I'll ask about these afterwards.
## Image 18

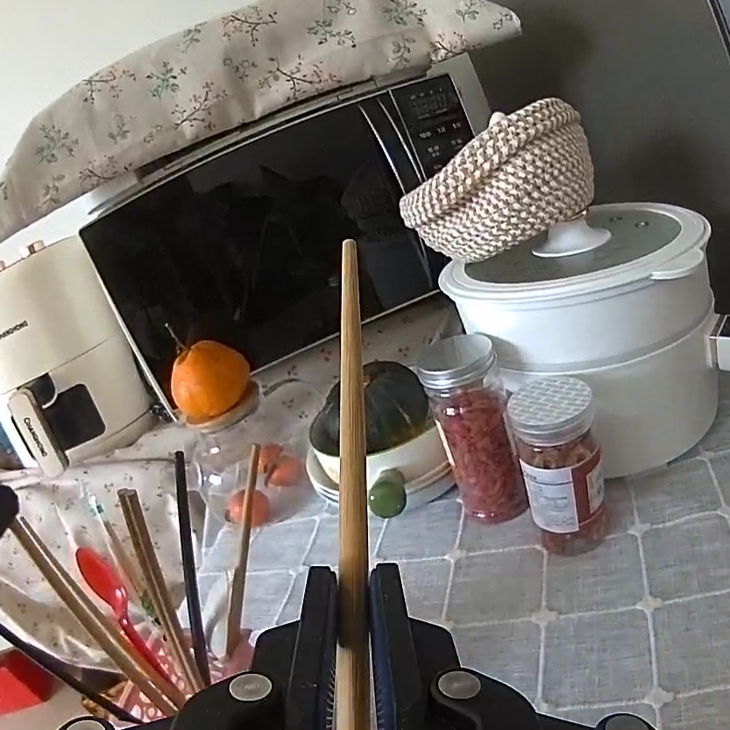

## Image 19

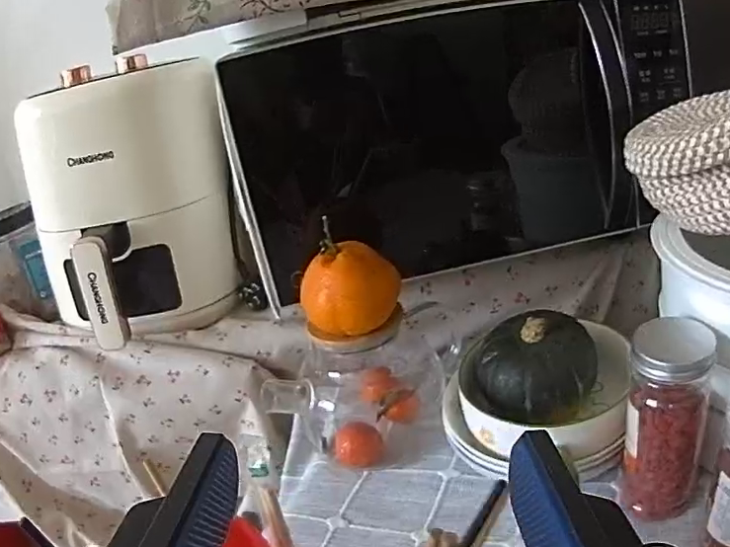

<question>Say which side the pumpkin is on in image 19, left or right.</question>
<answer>Right.</answer>
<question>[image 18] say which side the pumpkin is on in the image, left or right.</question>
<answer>Left.</answer>
